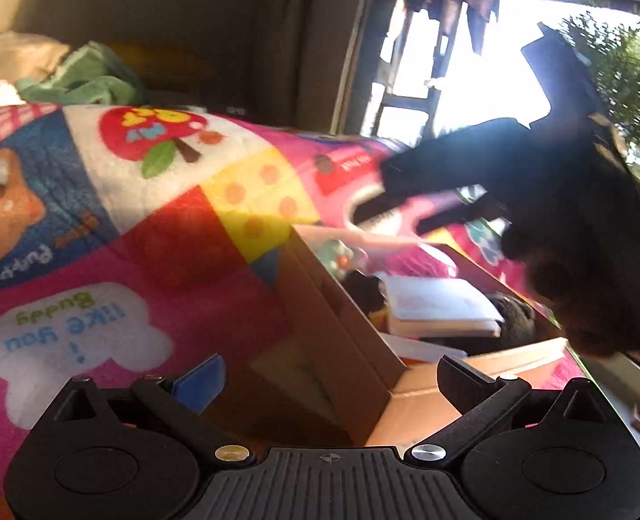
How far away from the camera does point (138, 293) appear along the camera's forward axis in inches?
10.15

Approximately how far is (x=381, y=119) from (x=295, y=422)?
3.31 meters

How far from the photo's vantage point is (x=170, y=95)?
0.74 metres

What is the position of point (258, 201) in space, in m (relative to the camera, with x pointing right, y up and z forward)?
(-0.063, 0.062, 0.341)

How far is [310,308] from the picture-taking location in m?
0.24

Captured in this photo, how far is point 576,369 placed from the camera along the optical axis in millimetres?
306

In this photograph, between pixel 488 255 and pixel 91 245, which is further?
pixel 488 255

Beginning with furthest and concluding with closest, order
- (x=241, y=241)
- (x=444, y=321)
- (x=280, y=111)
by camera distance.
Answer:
(x=280, y=111) > (x=241, y=241) > (x=444, y=321)

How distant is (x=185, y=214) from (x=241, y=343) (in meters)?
0.15

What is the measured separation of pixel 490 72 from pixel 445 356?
8.253 feet

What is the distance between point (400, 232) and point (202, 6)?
2.935ft

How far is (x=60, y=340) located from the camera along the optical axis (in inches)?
6.99

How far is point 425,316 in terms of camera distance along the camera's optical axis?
0.20 meters

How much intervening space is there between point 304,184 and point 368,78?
76.2cm

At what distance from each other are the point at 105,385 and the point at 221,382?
100 mm

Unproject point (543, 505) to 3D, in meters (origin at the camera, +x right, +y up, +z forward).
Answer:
(0.038, -0.041, 0.035)

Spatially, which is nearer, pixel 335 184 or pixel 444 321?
pixel 444 321

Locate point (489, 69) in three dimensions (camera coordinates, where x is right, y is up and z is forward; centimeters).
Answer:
(117.3, 136.4, 185.1)

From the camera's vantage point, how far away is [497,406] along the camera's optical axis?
74 mm

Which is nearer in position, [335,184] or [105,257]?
[105,257]

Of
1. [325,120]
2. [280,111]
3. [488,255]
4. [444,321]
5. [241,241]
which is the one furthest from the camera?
[280,111]

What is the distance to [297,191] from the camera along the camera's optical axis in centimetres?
35.9

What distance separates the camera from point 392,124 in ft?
9.69
